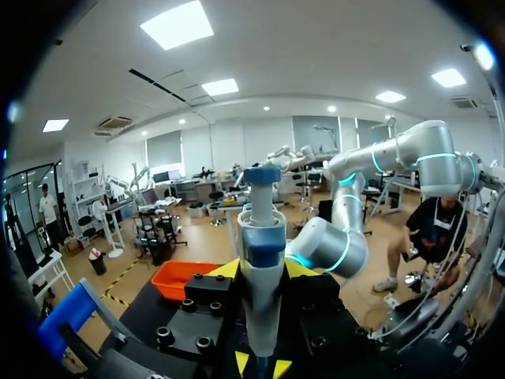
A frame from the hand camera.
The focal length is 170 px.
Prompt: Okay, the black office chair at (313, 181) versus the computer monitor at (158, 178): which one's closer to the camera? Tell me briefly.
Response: Should be the black office chair.

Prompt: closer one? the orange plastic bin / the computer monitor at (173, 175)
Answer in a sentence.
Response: The nearer one is the orange plastic bin.

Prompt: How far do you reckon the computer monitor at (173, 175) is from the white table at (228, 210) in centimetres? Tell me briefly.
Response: Roughly 414.2 cm in a straight line.

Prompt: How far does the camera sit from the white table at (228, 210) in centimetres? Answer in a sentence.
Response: It's 175.5 cm away.

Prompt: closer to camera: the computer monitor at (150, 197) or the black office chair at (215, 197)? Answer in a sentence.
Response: It looks like the computer monitor is nearer.

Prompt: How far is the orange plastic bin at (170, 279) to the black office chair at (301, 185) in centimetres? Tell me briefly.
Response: Approximately 391.1 cm.

